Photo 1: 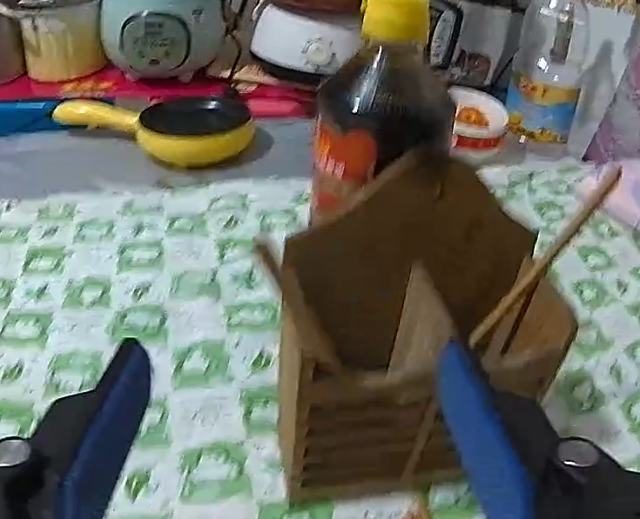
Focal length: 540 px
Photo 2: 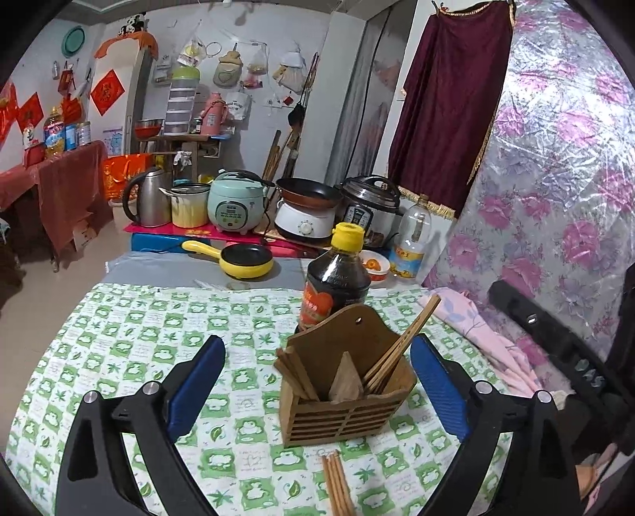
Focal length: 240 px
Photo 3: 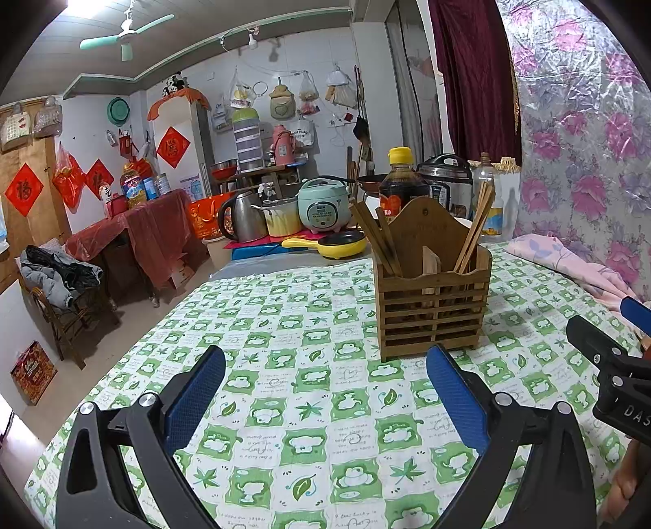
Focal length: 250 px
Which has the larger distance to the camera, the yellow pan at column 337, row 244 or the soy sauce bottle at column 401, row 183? The yellow pan
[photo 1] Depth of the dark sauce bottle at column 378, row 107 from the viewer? 24.9 cm
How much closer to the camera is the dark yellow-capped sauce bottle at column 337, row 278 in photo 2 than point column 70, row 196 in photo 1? 29.0 cm
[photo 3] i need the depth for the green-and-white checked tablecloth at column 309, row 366 31.8 cm
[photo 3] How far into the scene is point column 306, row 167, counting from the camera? 232.5 cm
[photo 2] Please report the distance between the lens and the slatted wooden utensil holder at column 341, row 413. 23.9 cm
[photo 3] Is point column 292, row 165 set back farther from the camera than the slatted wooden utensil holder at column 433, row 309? Yes
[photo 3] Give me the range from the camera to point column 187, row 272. 192.9 cm
